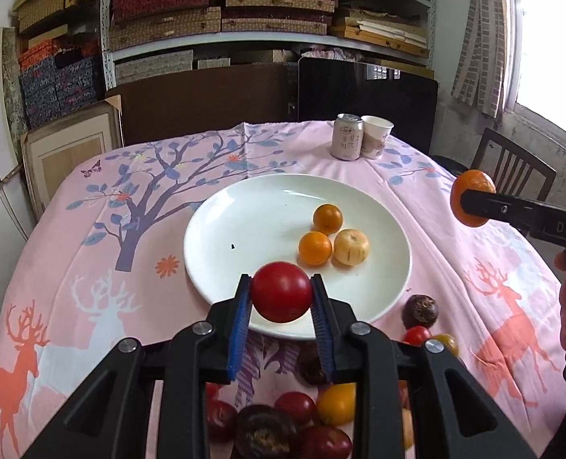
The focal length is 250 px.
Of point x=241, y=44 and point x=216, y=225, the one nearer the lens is point x=216, y=225.
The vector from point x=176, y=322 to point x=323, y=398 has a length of 15.4cm.
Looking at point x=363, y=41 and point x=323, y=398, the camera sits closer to point x=323, y=398.
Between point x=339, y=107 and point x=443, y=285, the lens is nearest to point x=443, y=285.
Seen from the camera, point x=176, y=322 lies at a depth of 21.7cm.
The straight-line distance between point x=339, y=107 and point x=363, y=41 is 45.2cm.
